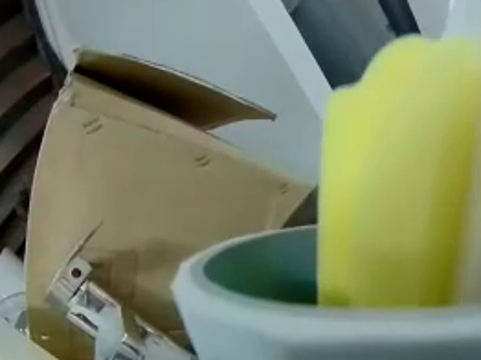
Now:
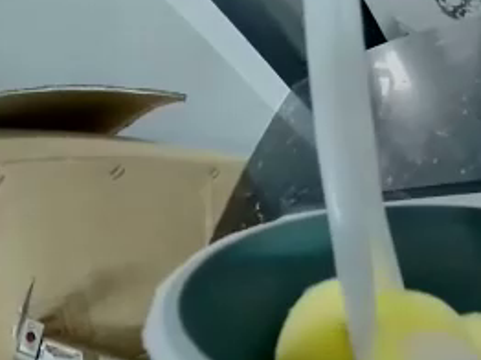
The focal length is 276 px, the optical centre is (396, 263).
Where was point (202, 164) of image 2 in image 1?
[275, 178]
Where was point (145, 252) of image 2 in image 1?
[205, 240]
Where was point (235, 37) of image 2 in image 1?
[320, 78]
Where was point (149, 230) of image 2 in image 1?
[214, 221]
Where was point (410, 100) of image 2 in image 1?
hidden
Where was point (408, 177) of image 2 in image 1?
hidden
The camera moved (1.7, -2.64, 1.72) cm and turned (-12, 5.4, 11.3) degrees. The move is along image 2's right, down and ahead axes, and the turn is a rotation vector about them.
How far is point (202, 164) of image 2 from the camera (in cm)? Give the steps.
In image 1: (275, 178)
Lens distortion: too large to triangulate
Depth by eye ≈ 31.0 cm
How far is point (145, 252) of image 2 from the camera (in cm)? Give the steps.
In image 1: (205, 240)
Lens distortion: too large to triangulate
Depth by eye ≈ 25.1 cm
